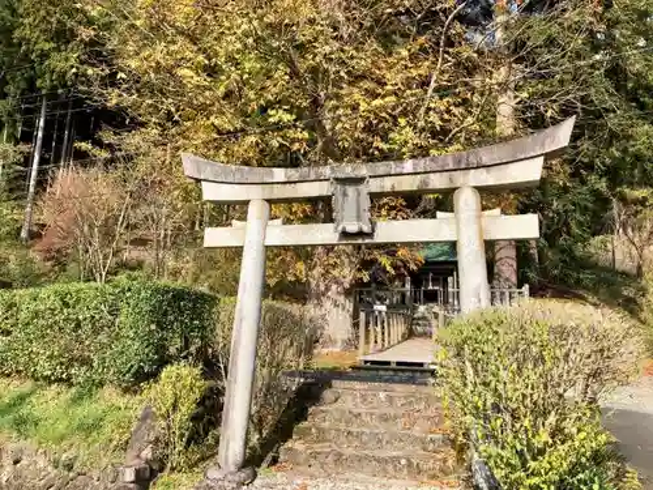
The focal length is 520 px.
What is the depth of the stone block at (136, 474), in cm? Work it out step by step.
Edge pixels: (121, 476), (150, 471)
Real size ≈ 32.6 cm
Size in the image = sqrt((150 - 121)^2 + (476 - 471)^2) = 29 px
Distance = focal length * real size / size in the image = 520 * 32.6 / 29 = 584.6 cm
